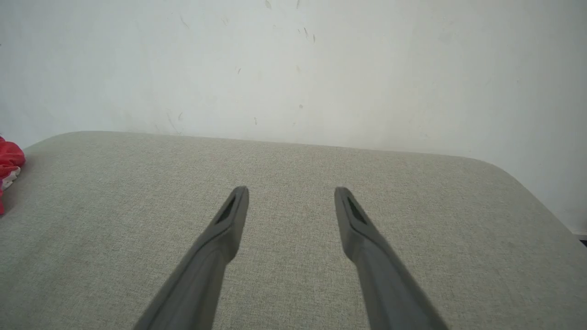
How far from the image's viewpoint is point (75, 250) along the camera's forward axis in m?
0.247

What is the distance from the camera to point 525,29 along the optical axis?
0.398 metres

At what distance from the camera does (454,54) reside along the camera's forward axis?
0.446 metres

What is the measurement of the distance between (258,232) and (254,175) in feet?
0.383

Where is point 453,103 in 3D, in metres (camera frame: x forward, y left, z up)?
(0.499, -0.362, 0.134)

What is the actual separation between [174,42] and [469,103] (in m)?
0.695

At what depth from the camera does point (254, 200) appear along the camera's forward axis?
311 millimetres

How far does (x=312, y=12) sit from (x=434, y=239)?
1.488 ft

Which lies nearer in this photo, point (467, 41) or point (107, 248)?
point (107, 248)

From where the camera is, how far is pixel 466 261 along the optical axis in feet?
0.801

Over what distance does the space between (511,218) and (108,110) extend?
980mm

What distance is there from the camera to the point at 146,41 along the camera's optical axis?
542 millimetres

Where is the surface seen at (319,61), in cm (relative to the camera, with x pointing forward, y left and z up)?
(50.0, -6.1, 22.6)

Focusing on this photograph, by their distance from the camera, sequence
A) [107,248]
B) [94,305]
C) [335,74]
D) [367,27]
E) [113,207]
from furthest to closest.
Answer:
[335,74] → [367,27] → [113,207] → [107,248] → [94,305]

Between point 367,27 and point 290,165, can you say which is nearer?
point 290,165

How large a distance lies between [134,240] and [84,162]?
0.264 meters

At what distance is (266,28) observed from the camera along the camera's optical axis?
0.481 meters

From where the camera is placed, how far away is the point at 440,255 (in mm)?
250

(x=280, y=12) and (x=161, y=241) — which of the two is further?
(x=280, y=12)

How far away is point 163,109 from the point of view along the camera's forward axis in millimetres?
645

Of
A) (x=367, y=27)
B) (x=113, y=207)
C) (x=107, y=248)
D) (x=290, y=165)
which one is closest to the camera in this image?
(x=107, y=248)

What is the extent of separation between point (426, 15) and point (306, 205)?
427 mm

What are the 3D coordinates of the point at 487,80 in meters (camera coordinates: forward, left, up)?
(0.460, -0.410, 0.174)
